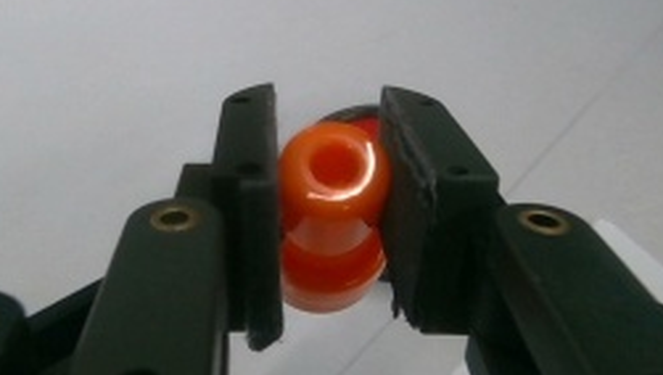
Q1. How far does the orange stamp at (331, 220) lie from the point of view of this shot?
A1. 4.0 in

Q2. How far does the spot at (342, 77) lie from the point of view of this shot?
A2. 9.5 in

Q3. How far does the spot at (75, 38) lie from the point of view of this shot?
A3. 8.7 in

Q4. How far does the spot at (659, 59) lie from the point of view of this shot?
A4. 11.8 in

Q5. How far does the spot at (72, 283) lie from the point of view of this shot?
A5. 6.4 in

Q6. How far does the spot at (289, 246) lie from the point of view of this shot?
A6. 4.2 in

